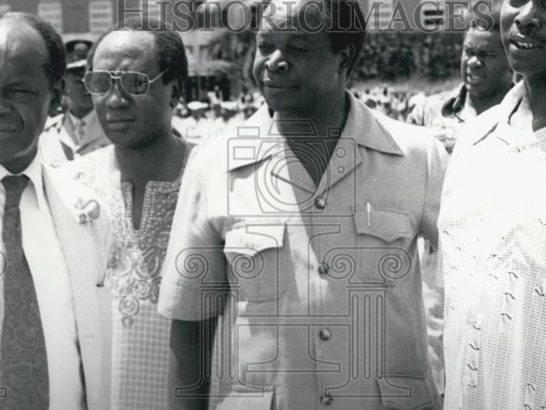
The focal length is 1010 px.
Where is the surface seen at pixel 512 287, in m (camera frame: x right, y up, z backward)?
(0.69, -0.24, -2.91)

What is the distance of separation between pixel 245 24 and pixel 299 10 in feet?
2.11

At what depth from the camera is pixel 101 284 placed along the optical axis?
3504mm

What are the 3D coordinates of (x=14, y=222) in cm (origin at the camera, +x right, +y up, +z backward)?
(-88, -6, -345)

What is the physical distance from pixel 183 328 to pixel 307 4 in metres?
1.12

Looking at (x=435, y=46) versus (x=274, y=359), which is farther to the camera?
(x=435, y=46)

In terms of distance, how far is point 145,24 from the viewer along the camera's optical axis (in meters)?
3.59

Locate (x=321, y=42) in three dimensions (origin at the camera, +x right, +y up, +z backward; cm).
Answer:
(16, 51, -318)

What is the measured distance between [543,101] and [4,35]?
1.79 meters

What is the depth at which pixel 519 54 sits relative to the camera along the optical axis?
297 centimetres

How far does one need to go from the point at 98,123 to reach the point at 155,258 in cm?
63

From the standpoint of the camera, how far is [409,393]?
3.18 meters

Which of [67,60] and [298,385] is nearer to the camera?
[298,385]

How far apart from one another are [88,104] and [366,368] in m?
1.66

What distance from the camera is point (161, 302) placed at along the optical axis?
3.35 m

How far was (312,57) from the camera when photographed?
319 cm

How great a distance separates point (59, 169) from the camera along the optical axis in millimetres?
3539

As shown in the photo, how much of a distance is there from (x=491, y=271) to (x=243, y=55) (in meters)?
1.47

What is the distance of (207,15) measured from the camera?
151 inches

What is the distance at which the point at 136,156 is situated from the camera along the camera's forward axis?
11.5 ft

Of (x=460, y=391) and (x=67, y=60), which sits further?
(x=67, y=60)
